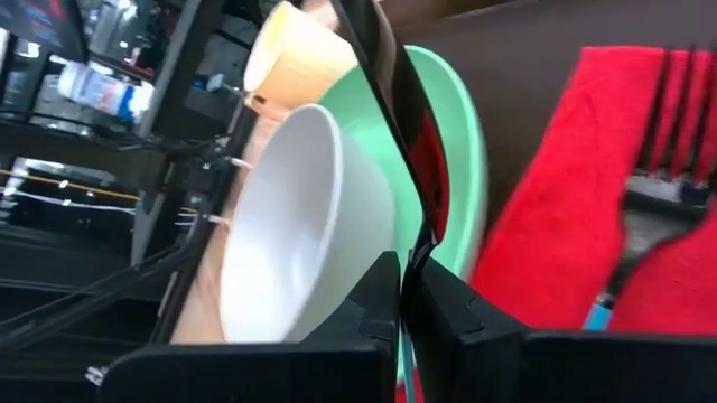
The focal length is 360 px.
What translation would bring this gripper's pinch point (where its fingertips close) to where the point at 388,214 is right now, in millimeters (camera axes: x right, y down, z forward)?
(3, -12, 103)

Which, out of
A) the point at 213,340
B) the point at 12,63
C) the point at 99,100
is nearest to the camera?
the point at 213,340

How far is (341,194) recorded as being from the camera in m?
0.17

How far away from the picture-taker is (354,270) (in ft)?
0.59

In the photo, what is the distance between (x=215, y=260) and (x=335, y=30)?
394 millimetres

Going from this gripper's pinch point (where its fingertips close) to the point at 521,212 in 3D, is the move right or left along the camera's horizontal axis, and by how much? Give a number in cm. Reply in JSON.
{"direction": "right", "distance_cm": 6.2}

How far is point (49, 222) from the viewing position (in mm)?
2729

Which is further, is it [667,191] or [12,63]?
[12,63]

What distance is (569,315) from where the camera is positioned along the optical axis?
14.2 cm

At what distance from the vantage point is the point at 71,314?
569mm

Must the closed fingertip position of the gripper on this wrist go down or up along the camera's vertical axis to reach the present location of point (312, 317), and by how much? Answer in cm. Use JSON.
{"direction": "down", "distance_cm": 3.6}

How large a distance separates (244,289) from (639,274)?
253 millimetres

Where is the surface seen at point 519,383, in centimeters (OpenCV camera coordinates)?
(1.7, 2.0, 4.0)

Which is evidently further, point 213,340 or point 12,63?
point 12,63

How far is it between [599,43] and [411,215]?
5.22 inches

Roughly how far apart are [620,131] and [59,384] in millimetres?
842

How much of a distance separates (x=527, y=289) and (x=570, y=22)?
0.14m

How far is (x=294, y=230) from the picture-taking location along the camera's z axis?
0.31 m

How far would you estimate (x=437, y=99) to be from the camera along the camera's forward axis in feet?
0.68

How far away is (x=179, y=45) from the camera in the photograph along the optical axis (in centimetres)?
79.9

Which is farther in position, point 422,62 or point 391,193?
point 391,193

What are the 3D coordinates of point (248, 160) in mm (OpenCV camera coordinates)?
(-193, -70, 603)

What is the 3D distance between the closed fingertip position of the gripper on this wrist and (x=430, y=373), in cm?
3.8

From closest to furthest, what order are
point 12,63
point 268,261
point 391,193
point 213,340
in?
point 391,193 → point 268,261 → point 213,340 → point 12,63

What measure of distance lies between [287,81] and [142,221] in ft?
2.87

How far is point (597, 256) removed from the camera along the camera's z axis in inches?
5.50

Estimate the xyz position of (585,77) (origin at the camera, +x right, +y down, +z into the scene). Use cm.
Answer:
(9.5, -5.4, 15.5)
